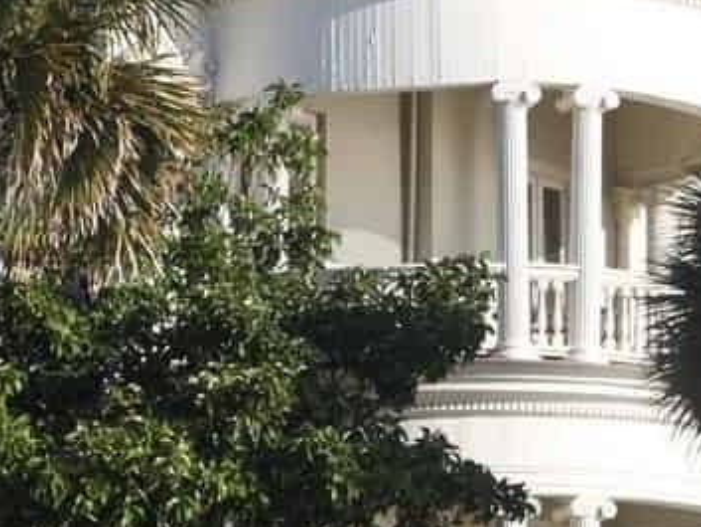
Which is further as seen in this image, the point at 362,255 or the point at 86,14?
the point at 362,255

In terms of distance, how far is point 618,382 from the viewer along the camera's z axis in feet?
95.3

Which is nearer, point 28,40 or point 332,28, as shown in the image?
point 28,40

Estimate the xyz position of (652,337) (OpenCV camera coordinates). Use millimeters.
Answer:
(2500, 611, 28143)

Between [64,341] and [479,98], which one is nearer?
[64,341]

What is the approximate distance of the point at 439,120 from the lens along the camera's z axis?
31576 mm

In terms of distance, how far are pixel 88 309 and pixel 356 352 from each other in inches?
76.4

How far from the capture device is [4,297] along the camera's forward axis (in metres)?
24.1

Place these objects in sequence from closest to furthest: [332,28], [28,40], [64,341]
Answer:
[28,40] → [64,341] → [332,28]

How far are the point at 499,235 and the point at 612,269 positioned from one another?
1.54 meters

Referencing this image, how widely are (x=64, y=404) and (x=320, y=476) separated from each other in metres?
2.01

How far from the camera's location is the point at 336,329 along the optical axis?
24.5 metres

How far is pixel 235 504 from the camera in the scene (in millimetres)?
23503

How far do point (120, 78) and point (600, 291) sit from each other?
951 centimetres

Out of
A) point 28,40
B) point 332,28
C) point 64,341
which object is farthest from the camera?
point 332,28

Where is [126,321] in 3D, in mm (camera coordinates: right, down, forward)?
(-1574, 404, 24068)

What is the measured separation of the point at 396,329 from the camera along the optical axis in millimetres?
24602

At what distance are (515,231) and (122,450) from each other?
6871 millimetres

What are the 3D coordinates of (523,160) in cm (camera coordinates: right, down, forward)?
(148, -89, 2917)

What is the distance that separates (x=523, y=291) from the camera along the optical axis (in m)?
29.0

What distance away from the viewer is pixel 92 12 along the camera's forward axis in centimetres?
2086

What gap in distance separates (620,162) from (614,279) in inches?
143

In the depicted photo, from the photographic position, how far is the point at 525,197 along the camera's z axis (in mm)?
29347
